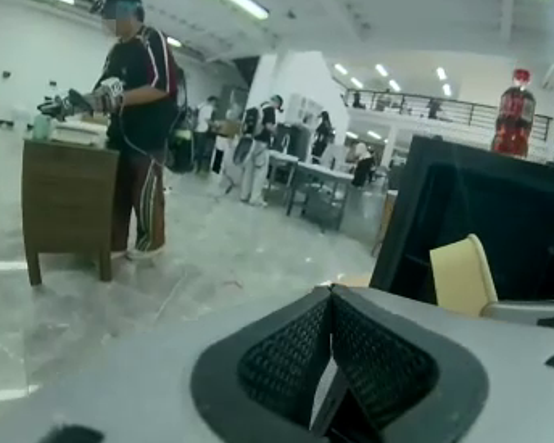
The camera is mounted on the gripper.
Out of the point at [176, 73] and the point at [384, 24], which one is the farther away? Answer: the point at [384, 24]
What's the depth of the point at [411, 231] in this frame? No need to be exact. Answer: around 0.3m
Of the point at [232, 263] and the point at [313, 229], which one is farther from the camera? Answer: the point at [313, 229]
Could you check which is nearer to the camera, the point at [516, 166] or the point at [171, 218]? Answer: the point at [516, 166]
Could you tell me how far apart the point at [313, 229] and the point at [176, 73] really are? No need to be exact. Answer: around 2.3m
